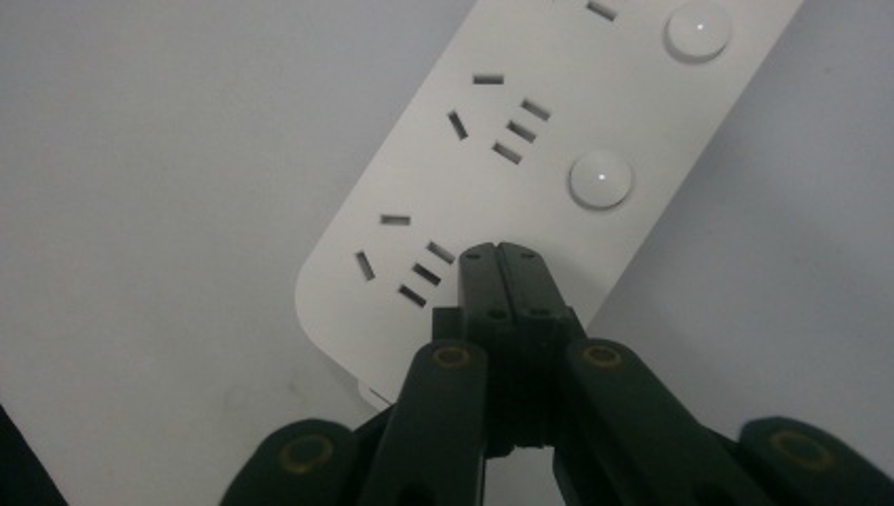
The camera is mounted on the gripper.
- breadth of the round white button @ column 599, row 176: 14 mm
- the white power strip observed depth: 111 mm
